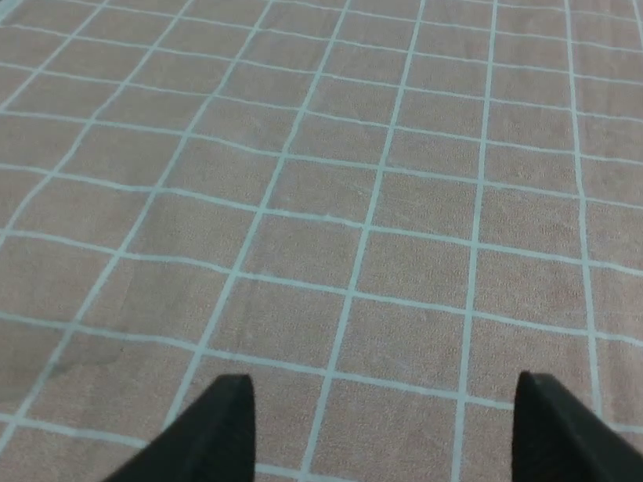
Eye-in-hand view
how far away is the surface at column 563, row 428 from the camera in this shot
about 3.7 in
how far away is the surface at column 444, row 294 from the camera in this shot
about 11.5 in
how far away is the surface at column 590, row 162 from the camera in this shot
about 14.0 in
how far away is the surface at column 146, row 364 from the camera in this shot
about 10.3 in
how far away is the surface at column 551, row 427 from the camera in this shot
about 3.8 in
